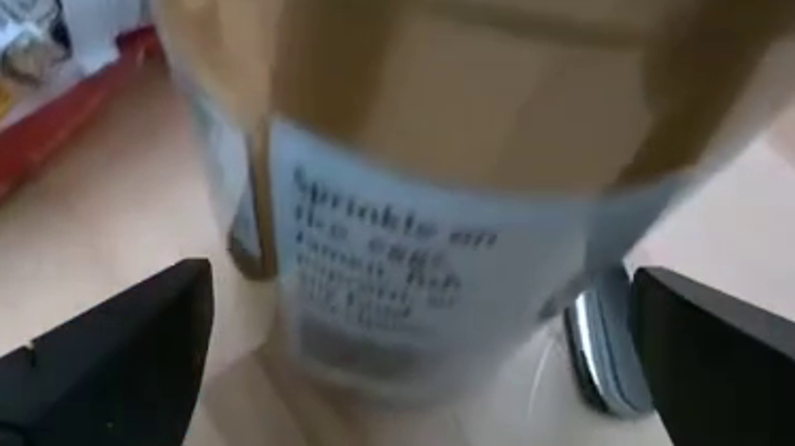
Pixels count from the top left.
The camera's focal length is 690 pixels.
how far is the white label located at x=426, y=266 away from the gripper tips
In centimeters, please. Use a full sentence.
Right now, the white label located at x=426, y=266 is 4.6 cm from the gripper tips.

